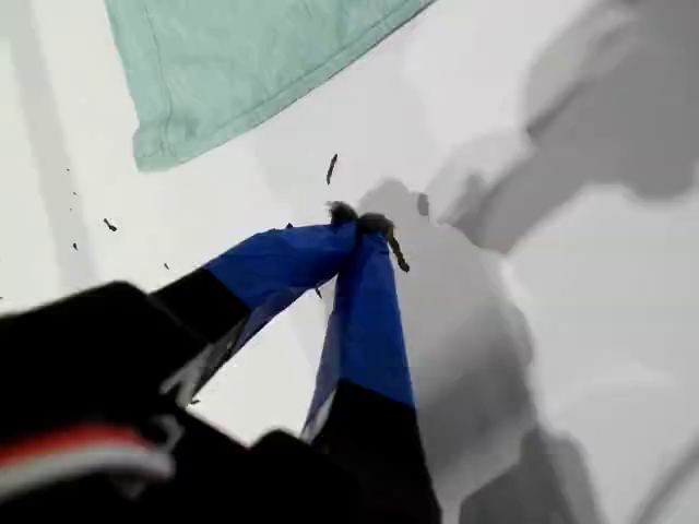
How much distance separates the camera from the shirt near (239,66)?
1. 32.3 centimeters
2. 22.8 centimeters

2

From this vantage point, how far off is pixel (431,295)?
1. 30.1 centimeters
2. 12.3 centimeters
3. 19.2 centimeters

3

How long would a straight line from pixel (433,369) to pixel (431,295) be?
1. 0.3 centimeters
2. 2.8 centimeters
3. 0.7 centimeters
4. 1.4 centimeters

2

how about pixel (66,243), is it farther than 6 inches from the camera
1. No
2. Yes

2

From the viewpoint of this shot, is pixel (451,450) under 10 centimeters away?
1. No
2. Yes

1

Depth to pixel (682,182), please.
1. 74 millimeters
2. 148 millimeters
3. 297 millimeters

2

